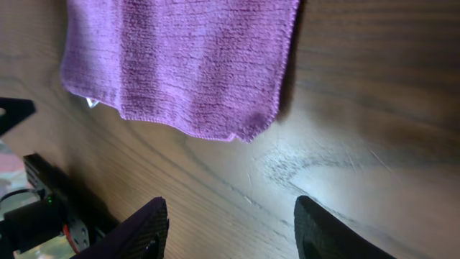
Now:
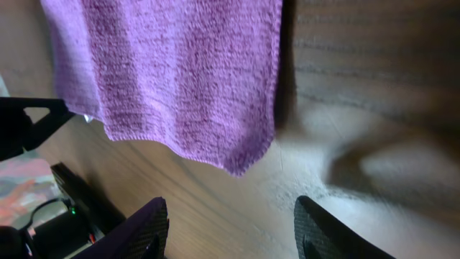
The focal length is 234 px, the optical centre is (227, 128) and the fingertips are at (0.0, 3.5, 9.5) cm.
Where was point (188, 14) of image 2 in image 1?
[221, 17]
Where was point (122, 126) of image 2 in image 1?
[136, 107]
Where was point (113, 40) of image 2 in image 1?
[142, 33]
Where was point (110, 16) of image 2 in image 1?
[143, 13]
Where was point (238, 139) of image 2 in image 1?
[246, 119]
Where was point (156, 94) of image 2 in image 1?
[175, 81]
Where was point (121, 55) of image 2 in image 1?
[146, 46]
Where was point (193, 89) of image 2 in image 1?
[213, 77]
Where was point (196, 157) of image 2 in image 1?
[204, 135]
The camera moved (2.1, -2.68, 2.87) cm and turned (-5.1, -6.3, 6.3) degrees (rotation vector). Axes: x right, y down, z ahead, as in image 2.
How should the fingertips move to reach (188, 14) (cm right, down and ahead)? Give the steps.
In image 1: (221, 17)
Lens distortion: small
Corrected for the turn = (221, 17) rotated by (5.1, 6.3, -6.3) degrees = (233, -10)
Disparity in x = 233 - 188 = 45 px
Pixels from centre = 233 - 227 = 6 px
Depth = (focal length × move right - pixels from centre × move ahead) / disparity = (234 × 2.1 - 6 × 2.87) / 45 = (491.4 - 17.22) / 45 = 474.18 / 45 = 10.5 cm
Right of the camera = (x - centre x) × depth / focal length = (188 - 227) × 10.5 / 234 = -1.8 cm
Down from the camera = (y - centre y) × depth / focal length = (14 - 128) × 10.5 / 234 = -5.1 cm
From the fingertips = (right, down, depth) - fingertips = (-1.8, -5.1, 10.5) - (0.0, 3.5, 9.5) = (-1.8, -8.6, 1.0) cm
Between the fingers? no
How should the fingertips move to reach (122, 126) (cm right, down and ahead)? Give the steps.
In image 1: (136, 107)
Lens distortion: small
Corrected for the turn = (136, 107) rotated by (5.1, 6.3, -6.3) degrees = (161, 95)
Disparity in x = 161 - 122 = 39 px
Pixels from centre = 161 - 227 = -66 px
Depth = (focal length × move right - pixels from centre × move ahead) / disparity = (234 × 2.1 - (-66) × 2.87) / 39 = (491.4 - (-189.42)) / 39 = 680.82 / 39 = 17.5 cm
Right of the camera = (x - centre x) × depth / focal length = (122 - 227) × 17.5 / 234 = -7.9 cm
Down from the camera = (y - centre y) × depth / focal length = (126 - 128) × 17.5 / 234 = -0.1 cm
From the fingertips = (right, down, depth) - fingertips = (-7.9, -0.1, 17.5) - (0.0, 3.5, 9.5) = (-7.9, -3.6, 8.0) cm
Between the fingers? no
